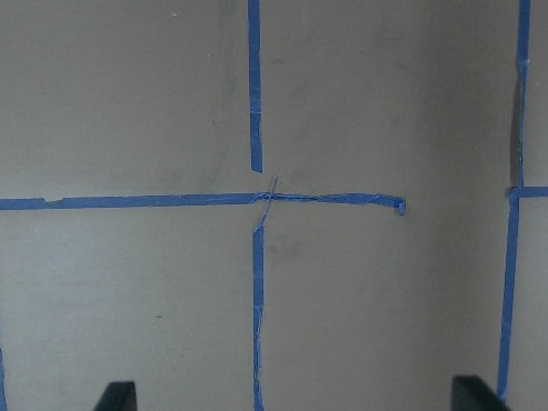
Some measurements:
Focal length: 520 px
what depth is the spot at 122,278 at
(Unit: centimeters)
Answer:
around 46.5 centimeters
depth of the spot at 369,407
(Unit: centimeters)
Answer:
around 50.3 centimeters
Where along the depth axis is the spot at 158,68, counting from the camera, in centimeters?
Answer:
around 43.9 centimeters
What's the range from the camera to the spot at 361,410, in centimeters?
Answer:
around 50.3 centimeters
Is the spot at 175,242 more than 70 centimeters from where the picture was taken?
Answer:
no
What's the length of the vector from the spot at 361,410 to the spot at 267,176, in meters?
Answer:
around 0.246 meters
